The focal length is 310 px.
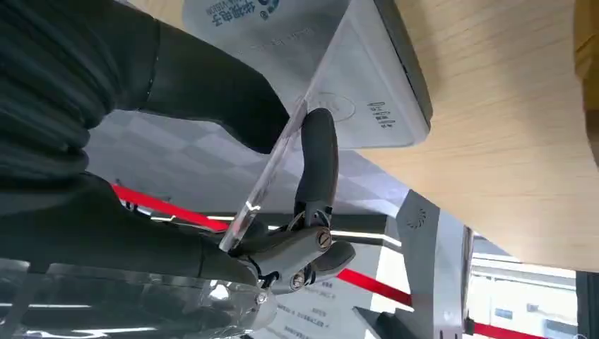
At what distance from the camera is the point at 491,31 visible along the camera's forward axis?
0.423 ft

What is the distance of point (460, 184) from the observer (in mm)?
276

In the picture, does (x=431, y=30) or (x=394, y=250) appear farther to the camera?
(x=394, y=250)

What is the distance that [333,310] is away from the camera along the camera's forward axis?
3200 millimetres

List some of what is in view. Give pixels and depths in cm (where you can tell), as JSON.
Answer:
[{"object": "sensor", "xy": [353, 78], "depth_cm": 14.0}, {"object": "card", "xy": [272, 174]}]

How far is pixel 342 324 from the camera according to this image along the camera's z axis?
3.058 metres

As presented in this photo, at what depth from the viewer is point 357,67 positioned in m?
0.133

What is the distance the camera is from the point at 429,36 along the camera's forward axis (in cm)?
13.9

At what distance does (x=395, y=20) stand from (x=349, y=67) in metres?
0.026

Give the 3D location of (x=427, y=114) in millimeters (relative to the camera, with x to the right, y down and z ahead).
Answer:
(68, -31, 163)

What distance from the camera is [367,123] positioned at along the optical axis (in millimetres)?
168

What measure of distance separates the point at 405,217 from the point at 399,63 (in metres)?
1.229

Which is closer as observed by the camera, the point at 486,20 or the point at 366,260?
the point at 486,20

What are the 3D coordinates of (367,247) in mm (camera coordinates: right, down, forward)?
(712, 799, 3215)

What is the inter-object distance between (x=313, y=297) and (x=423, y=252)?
2604mm

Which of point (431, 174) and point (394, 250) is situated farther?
point (394, 250)

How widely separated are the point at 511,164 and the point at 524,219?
136mm

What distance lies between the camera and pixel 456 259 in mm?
1203
